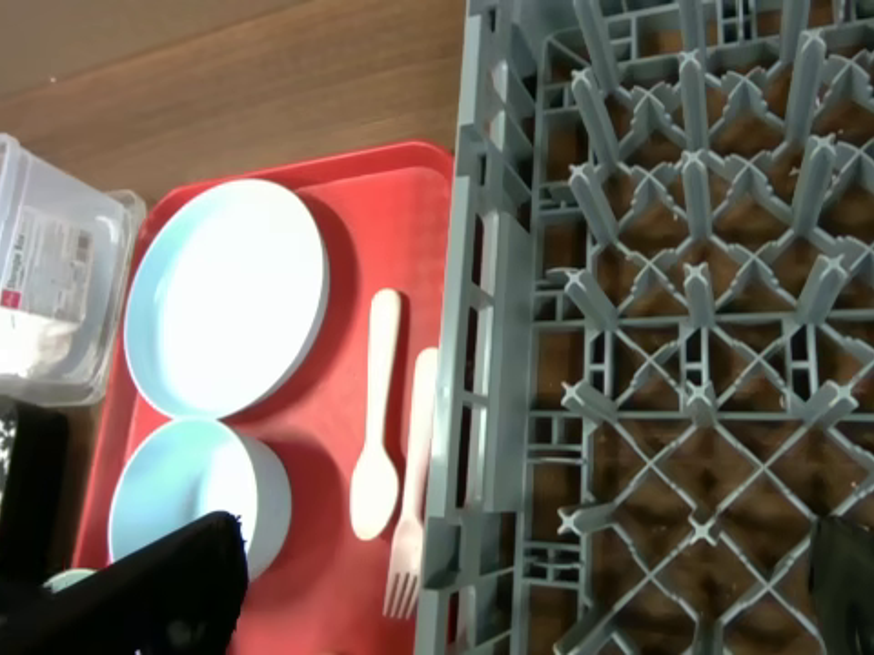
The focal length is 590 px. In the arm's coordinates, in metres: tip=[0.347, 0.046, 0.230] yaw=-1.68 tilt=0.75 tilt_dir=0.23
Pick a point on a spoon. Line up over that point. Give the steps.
Spoon: pixel (377, 419)
Where the gripper would land: (660, 507)
Gap right in the picture ≈ -0.170 m
Gap up in the picture ≈ 0.051 m
Picture right, in the arm's axes = (cos(yaw), sin(yaw)) = (cos(-1.68), sin(-1.68)) = (-0.109, -0.994)
Picture up, in the arm's axes = (-sin(yaw), cos(yaw)) = (0.994, -0.109)
Move = gap right × picture right + gap up × picture up = -0.170 × (-0.109, -0.994) + 0.051 × (0.994, -0.109) = (0.069, 0.163) m
Goal = tip + move = (0.347, 0.046) + (0.069, 0.163) = (0.416, 0.209) m
Length of the move = √(0.069² + 0.163²) = 0.177 m
Lined up before the move (within 0.02 m)? 0.177 ≥ 0.02, so no
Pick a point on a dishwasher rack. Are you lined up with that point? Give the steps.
Dishwasher rack: pixel (494, 273)
Where the gripper would land: (660, 507)
Gap right in the picture ≈ -0.074 m
Gap up in the picture ≈ 0.119 m
Picture right, in the arm's axes = (cos(yaw), sin(yaw)) = (cos(-1.68), sin(-1.68)) = (-0.109, -0.994)
Picture up, in the arm's axes = (-sin(yaw), cos(yaw)) = (0.994, -0.109)
Move = gap right × picture right + gap up × picture up = -0.074 × (-0.109, -0.994) + 0.119 × (0.994, -0.109) = (0.126, 0.061) m
Goal = tip + move = (0.347, 0.046) + (0.126, 0.061) = (0.473, 0.107) m
Length of the move = √(0.126² + 0.061²) = 0.140 m
Lined up (within 0.02 m)? 0.140 ≥ 0.02, so no
